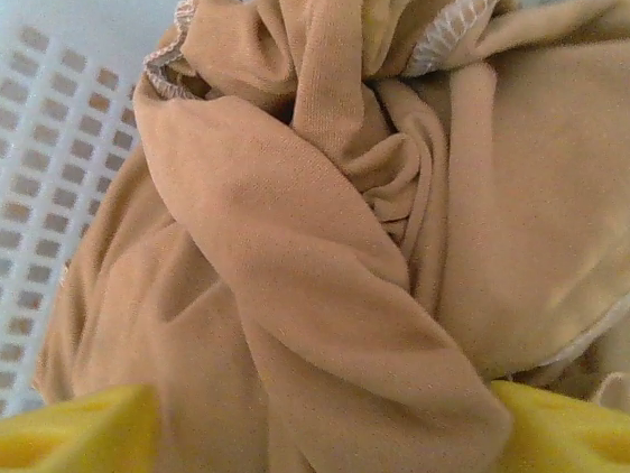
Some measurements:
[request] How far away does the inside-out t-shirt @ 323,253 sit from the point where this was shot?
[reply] Judging by eye, the inside-out t-shirt @ 323,253 is 0.08 meters from the camera.
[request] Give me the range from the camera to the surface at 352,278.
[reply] The range from the camera to the surface at 352,278 is 0.08 meters.
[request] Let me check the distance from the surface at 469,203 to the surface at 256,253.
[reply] The 3D distance between the surface at 469,203 and the surface at 256,253 comes to 0.04 meters.
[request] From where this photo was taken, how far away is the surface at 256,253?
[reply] The distance from the camera to the surface at 256,253 is 0.08 meters.
